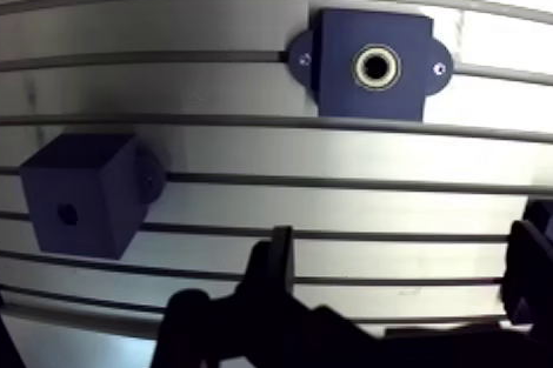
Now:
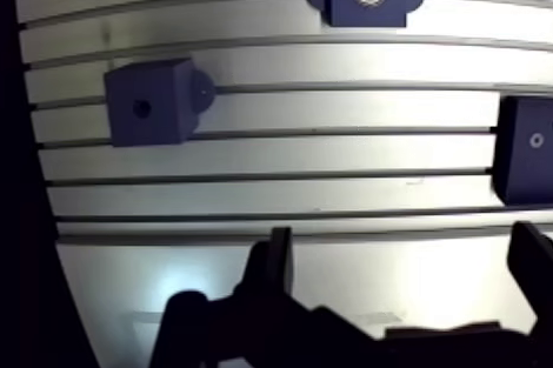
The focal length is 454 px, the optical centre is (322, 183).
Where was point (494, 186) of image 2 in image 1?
[502, 297]
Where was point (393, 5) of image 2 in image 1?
[407, 88]
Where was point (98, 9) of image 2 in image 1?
[24, 61]
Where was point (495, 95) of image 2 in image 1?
[522, 200]
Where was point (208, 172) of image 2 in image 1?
[162, 266]
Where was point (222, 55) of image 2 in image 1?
[176, 134]
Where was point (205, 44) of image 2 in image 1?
[154, 116]
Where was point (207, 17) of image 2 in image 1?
[155, 83]
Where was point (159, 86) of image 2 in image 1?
[88, 191]
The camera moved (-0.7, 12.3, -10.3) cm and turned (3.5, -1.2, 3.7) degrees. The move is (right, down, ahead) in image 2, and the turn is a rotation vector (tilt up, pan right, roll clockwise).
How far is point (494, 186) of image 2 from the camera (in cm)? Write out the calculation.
Match in image 1: (502, 297)
Lens distortion: too large to triangulate
Depth ≈ 51.1 cm
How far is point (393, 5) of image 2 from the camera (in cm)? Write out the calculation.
Match in image 1: (407, 88)
Lens distortion: too large to triangulate
Depth ≈ 41.2 cm
